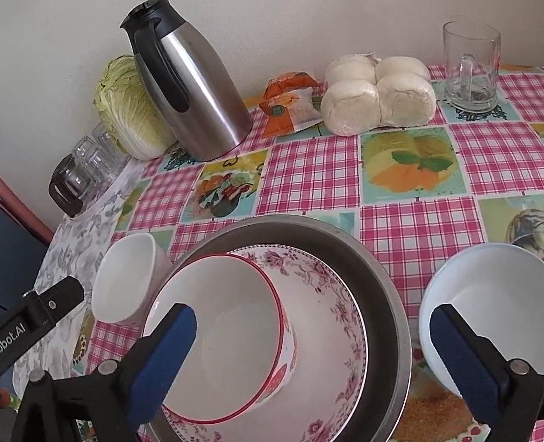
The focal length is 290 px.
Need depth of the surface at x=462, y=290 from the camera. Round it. Approximately 7 inches.
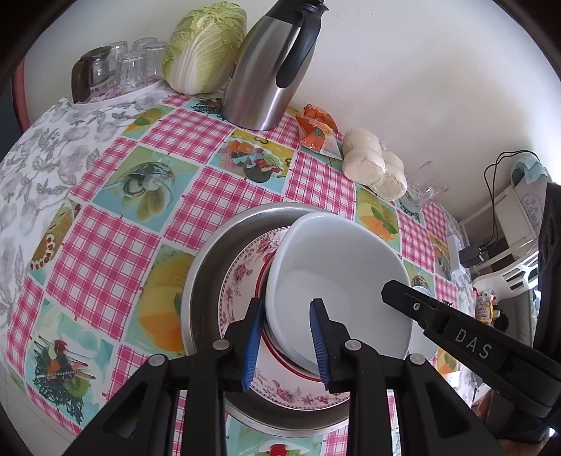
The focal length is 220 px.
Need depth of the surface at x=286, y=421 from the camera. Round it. Approximately 5 inches.
